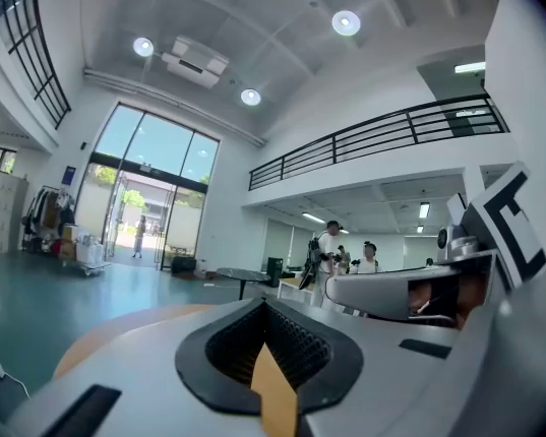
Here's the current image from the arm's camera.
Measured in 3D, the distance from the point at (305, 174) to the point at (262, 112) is 3.2 meters.
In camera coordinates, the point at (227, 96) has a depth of 3.9 meters.
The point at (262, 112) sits 4.5 meters from the camera.
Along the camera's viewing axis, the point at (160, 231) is 3.4 meters out.
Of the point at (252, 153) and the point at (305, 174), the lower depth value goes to the point at (305, 174).
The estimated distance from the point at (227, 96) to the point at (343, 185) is 4.3 meters.
